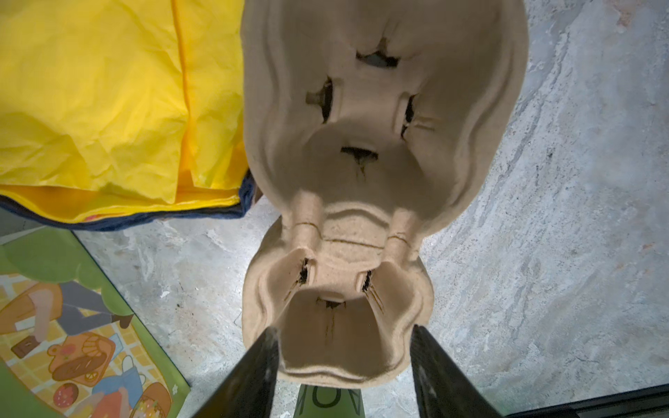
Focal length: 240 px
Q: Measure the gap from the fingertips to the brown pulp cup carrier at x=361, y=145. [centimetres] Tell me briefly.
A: Roughly 9.2 cm.
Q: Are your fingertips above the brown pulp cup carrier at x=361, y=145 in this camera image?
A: No.
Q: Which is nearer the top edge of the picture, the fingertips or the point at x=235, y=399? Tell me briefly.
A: The fingertips are closer to the top edge than the point at x=235, y=399.
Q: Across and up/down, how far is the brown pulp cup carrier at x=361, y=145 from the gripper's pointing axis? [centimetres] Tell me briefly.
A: You'd move 1.1 cm right and 5.7 cm up.
